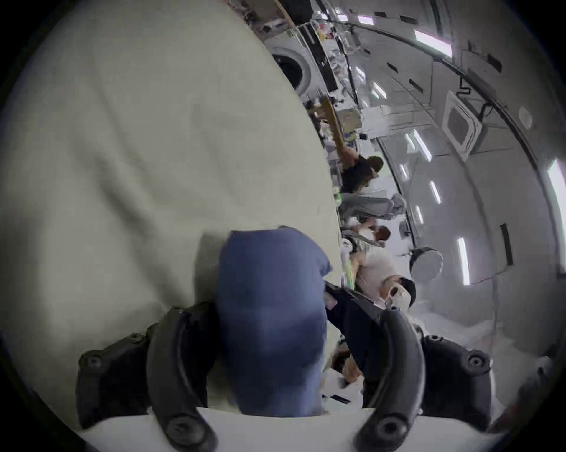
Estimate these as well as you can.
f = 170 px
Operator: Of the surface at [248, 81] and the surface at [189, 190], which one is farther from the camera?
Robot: surface at [248, 81]
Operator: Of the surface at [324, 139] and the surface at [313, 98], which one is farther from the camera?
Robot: surface at [324, 139]
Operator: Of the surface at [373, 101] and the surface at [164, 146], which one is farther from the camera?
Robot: surface at [373, 101]
